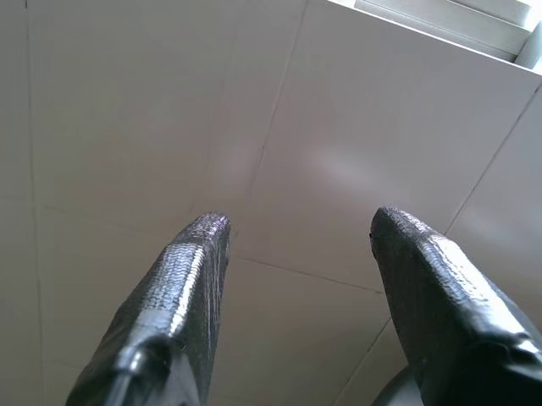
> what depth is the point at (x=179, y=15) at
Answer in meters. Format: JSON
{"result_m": 0.241}
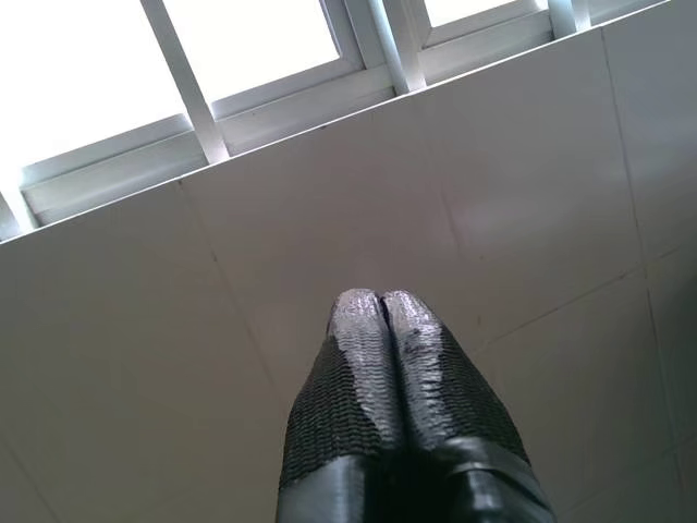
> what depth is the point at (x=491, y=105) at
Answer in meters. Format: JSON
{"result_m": 0.366}
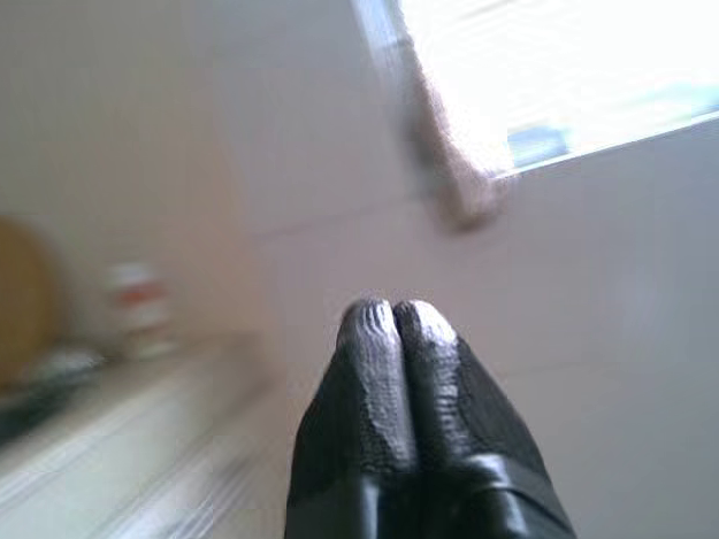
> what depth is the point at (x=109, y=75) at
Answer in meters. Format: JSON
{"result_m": 0.754}
